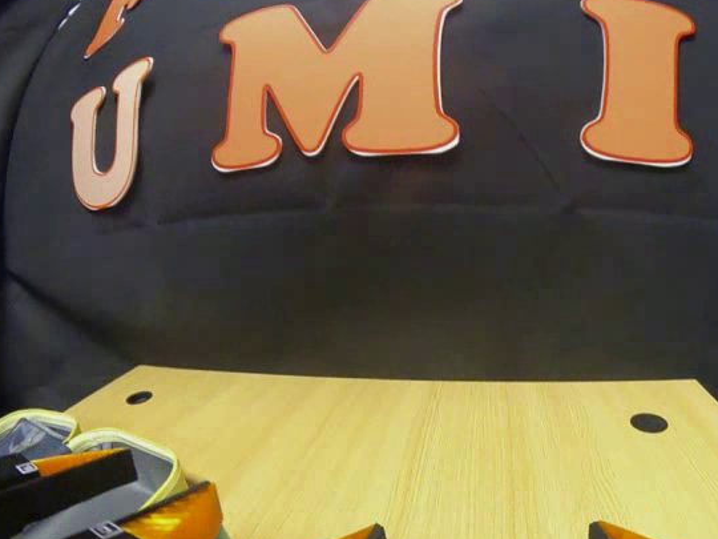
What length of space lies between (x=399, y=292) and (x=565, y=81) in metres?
0.41

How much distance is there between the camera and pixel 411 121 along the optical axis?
53.4 centimetres

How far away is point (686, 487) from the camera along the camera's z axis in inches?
10.91

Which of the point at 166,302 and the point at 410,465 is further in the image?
the point at 166,302

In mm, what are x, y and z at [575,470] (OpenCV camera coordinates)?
(217, 235, 355)

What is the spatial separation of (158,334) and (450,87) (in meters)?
0.68

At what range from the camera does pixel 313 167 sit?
58.8 cm

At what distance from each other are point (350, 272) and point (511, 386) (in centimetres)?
30.5

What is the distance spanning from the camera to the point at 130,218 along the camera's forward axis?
0.70 m

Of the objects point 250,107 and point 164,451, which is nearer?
point 164,451

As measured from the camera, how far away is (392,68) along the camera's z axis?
0.53m

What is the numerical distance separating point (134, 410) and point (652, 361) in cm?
85.1

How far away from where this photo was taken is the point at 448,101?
51.8cm

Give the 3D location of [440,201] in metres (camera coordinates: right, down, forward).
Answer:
(0.104, -0.103, 0.554)

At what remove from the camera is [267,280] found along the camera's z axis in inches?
25.93

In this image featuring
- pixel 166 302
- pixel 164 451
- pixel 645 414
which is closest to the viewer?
pixel 164 451

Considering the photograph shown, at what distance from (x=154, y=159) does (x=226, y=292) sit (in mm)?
296

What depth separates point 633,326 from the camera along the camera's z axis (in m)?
0.52

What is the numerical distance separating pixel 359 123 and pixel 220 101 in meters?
0.24

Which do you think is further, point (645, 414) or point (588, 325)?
point (588, 325)

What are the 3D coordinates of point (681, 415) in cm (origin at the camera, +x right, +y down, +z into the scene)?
(41.6, 20.8, 40.9)

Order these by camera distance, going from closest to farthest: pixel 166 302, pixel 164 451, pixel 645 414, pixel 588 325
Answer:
1. pixel 164 451
2. pixel 645 414
3. pixel 588 325
4. pixel 166 302

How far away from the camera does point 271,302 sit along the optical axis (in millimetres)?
669
